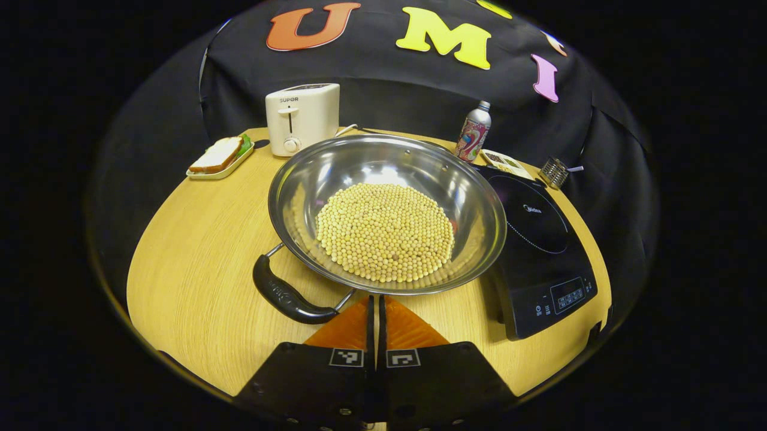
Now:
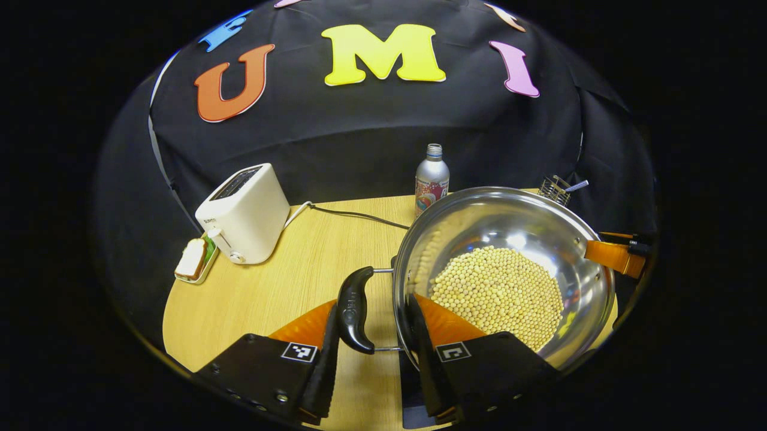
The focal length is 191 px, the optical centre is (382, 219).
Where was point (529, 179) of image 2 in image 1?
[531, 160]
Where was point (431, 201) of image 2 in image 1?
[476, 136]
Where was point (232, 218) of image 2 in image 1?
[315, 100]
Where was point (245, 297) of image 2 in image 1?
hidden
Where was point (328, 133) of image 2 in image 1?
[386, 79]
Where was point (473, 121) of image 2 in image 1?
[500, 103]
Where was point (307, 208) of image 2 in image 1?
[354, 129]
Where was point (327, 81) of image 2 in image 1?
[397, 43]
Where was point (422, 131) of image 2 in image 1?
[460, 99]
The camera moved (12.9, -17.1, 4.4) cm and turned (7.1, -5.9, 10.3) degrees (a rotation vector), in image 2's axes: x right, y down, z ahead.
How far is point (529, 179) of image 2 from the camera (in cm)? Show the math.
Match in image 1: (531, 160)
Lens distortion: too large to triangulate
Depth by eye ≈ 54.7 cm
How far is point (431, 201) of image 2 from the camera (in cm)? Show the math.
Match in image 1: (476, 136)
Lens distortion: too large to triangulate
Depth by eye ≈ 32.9 cm
